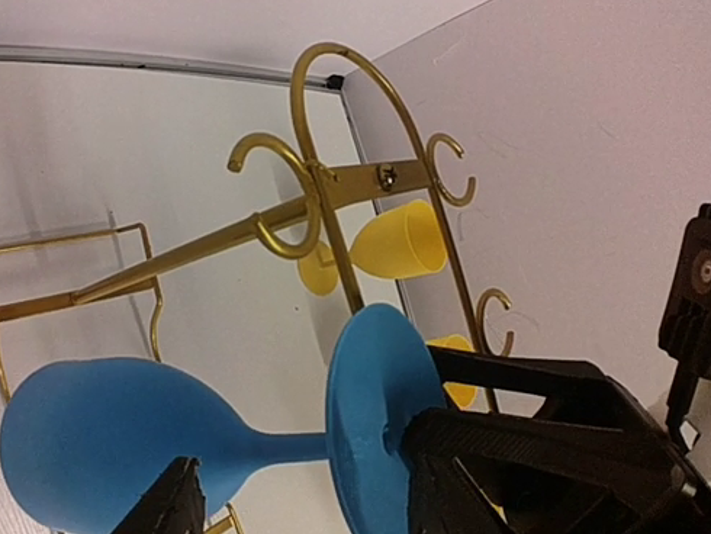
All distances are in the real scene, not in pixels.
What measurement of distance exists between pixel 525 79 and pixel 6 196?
654mm

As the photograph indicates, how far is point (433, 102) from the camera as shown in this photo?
0.728 metres

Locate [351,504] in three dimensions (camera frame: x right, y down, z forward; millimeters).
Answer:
(0, 60, 115)

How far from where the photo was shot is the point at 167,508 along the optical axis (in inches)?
2.84

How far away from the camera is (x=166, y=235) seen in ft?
1.542

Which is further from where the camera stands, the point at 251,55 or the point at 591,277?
the point at 591,277

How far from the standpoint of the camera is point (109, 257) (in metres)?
0.414

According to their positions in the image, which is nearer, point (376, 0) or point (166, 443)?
point (166, 443)

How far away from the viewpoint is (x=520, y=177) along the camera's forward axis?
26.87 inches

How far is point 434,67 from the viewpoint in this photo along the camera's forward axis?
0.714 m

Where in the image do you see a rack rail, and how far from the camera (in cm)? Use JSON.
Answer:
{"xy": [340, 185], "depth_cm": 14.6}

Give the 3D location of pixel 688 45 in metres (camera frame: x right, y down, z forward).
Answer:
(0.446, -0.275, 0.503)

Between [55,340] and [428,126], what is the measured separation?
600 mm

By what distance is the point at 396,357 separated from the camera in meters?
0.137

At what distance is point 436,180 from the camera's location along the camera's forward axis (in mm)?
204

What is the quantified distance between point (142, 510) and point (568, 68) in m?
0.703

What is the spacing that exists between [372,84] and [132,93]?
16.90 inches

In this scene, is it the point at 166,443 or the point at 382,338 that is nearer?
the point at 382,338
